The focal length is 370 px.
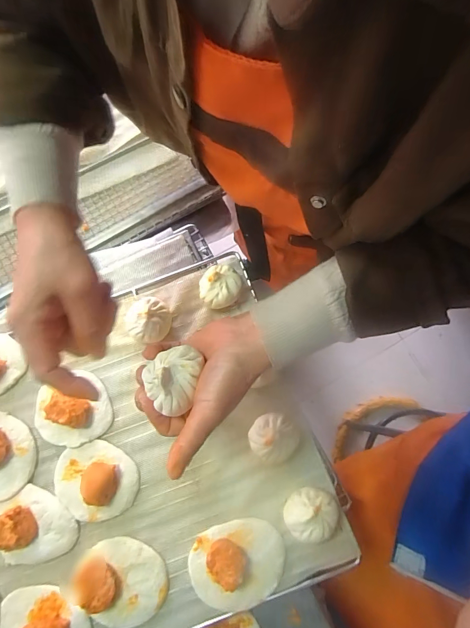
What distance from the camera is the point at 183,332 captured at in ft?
1.529

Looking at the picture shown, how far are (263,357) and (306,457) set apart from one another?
20.7 cm

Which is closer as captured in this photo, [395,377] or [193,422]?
[193,422]

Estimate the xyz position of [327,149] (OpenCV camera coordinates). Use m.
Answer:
(0.049, -0.086, 0.194)

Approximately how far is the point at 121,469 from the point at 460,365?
109.0 cm

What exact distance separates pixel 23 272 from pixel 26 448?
277mm

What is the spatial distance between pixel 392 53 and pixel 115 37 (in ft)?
0.605

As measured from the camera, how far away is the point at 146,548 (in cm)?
40.2

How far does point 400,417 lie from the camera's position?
3.322ft

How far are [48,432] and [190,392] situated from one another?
0.252 m

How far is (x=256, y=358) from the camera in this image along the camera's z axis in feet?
0.931

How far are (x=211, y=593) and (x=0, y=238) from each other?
54.6 centimetres

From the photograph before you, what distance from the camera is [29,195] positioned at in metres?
0.270

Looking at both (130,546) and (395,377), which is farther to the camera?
(395,377)

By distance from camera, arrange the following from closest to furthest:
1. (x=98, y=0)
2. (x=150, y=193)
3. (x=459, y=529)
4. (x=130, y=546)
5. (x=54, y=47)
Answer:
(x=98, y=0), (x=54, y=47), (x=130, y=546), (x=459, y=529), (x=150, y=193)

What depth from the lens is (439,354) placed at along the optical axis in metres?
1.159

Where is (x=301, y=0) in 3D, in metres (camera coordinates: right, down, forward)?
(0.022, -0.103, 0.122)

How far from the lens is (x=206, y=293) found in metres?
0.449

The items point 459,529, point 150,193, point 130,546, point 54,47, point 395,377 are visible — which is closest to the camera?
point 54,47

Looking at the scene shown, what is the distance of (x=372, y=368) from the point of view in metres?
1.208

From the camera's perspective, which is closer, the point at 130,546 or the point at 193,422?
the point at 193,422

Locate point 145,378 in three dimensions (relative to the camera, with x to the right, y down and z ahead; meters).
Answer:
(-0.071, 0.051, 0.291)

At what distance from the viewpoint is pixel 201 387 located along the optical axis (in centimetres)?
28.1
